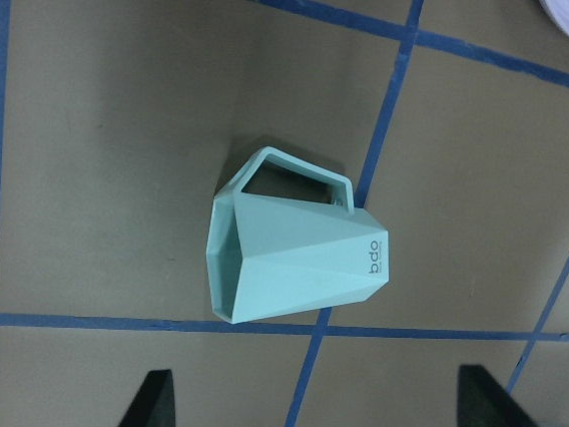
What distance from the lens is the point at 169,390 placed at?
0.142m

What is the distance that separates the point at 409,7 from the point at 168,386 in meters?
0.275

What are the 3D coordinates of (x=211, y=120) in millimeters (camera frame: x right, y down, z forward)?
(-46, -59, 294)

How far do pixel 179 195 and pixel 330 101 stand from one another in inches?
4.68

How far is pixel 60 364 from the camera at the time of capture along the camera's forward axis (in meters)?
0.328

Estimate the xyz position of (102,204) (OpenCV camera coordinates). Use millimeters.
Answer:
(-116, -5, 294)

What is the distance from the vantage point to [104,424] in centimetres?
35.9

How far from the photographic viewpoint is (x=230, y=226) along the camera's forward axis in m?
0.322

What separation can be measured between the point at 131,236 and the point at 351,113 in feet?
0.559

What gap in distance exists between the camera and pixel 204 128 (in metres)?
0.295

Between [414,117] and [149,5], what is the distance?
0.631ft

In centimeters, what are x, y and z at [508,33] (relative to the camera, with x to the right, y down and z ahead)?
(15.9, -12.8, 33.2)

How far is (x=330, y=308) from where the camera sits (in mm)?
381

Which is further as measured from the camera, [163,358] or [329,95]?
[163,358]

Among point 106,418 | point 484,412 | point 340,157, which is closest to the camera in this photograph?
point 484,412

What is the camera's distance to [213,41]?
0.277 meters

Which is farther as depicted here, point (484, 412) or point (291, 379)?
point (291, 379)

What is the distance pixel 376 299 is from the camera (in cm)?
39.2

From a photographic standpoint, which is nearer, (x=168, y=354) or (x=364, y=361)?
(x=168, y=354)

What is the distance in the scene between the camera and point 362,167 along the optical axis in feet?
1.116

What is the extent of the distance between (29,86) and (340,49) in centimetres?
18.7

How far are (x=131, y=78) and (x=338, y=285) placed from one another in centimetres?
17.5

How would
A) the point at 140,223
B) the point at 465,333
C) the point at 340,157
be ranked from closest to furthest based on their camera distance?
1. the point at 140,223
2. the point at 340,157
3. the point at 465,333
